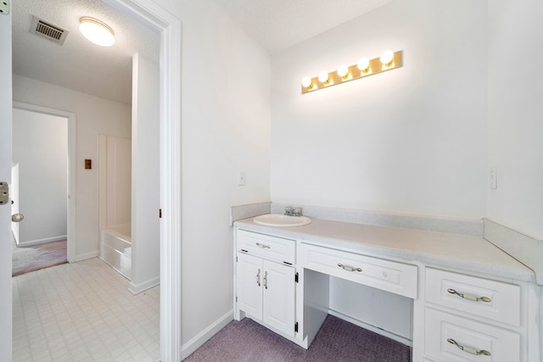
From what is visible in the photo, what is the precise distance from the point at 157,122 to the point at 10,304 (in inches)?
75.0

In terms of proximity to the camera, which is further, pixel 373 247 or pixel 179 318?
pixel 179 318

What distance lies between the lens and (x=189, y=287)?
130cm

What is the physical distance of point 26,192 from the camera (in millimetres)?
3377

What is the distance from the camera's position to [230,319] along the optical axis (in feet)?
5.14

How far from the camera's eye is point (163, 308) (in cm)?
118

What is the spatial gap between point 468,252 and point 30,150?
5.69 meters

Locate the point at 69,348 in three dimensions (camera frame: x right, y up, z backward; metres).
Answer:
(-1.36, -1.13, -1.33)

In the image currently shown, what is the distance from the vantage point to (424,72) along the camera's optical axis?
1304mm

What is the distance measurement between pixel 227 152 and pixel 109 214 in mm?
2673

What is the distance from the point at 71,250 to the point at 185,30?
3.20 meters

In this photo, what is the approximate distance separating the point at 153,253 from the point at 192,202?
1307 mm

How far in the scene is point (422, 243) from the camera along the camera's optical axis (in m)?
1.03

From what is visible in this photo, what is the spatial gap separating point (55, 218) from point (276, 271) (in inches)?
183

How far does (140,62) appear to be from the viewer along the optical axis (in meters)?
2.03

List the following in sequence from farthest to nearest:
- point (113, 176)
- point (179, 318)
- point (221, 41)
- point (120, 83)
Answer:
point (113, 176), point (120, 83), point (221, 41), point (179, 318)

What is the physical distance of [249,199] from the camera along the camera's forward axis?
5.93 ft

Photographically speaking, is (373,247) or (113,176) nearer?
(373,247)

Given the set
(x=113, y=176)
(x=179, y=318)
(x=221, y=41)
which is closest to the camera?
(x=179, y=318)

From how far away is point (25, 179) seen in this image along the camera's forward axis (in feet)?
11.0

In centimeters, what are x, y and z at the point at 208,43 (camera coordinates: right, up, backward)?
(-46, 100, -142)

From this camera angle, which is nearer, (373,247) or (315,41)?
(373,247)

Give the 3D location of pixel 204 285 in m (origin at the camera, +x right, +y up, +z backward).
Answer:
(-0.48, -0.74, -1.39)
